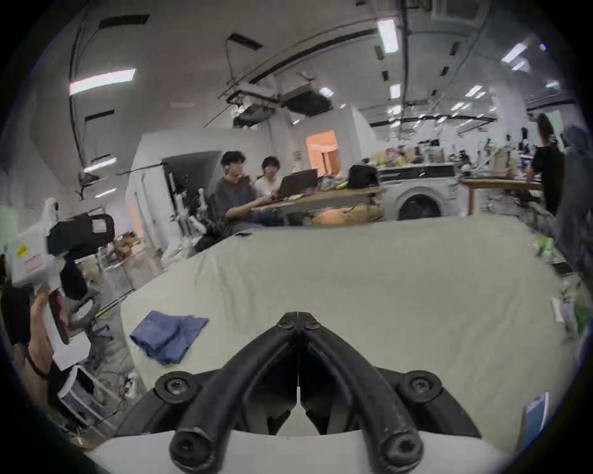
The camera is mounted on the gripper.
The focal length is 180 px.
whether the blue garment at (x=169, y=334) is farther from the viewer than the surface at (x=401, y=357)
Yes.
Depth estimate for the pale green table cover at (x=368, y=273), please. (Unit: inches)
19.8 inches.
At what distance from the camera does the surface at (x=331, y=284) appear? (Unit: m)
0.497 meters.
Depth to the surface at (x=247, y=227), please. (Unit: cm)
149.7 centimeters.
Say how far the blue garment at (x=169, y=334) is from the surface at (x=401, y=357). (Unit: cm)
54.3 centimeters.
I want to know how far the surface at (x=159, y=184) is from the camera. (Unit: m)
3.216 meters.
